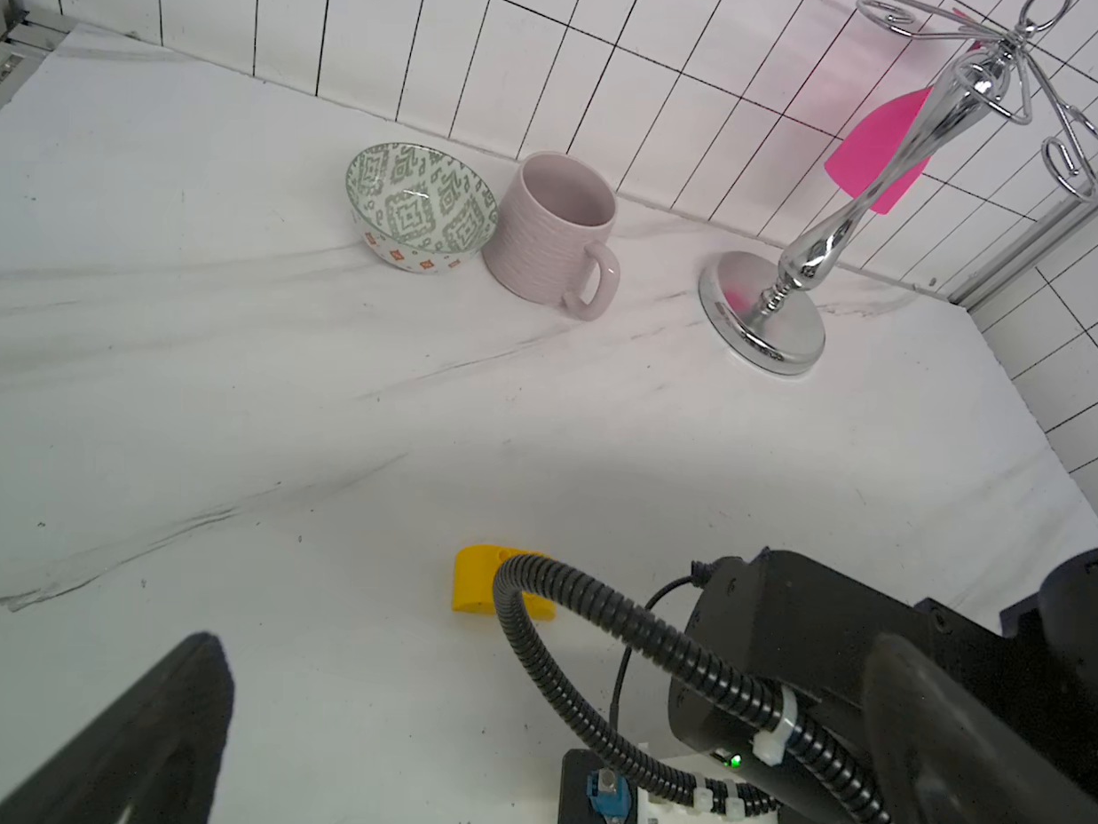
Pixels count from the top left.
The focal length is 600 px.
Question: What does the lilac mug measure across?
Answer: around 9.2 cm

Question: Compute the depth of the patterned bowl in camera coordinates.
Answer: around 48.9 cm

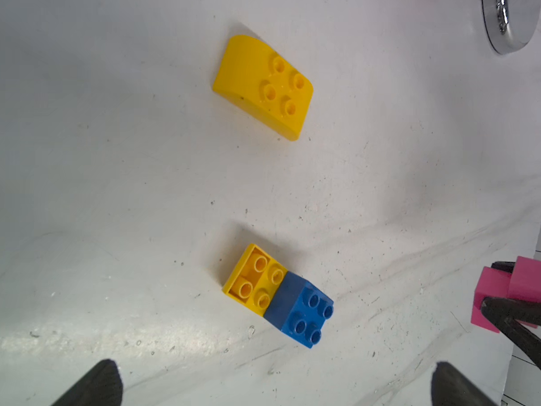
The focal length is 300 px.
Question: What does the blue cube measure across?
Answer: around 3.7 cm

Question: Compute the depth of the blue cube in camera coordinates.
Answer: around 18.5 cm

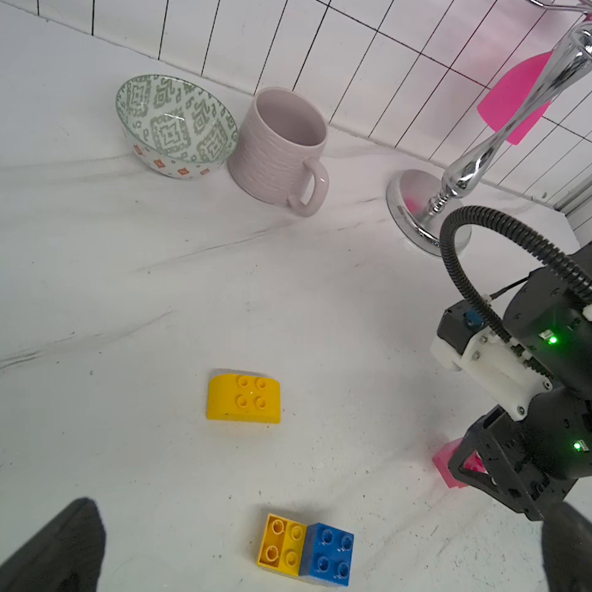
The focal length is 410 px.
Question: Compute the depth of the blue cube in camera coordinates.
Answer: around 29.2 cm

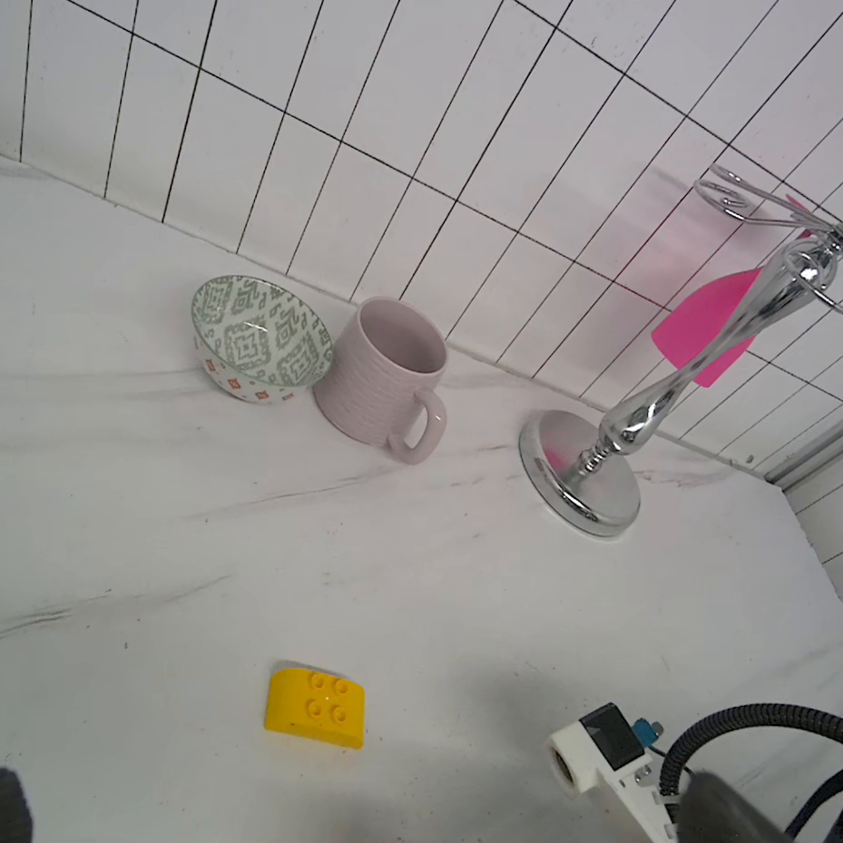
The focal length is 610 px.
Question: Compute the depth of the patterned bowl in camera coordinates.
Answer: around 51.9 cm

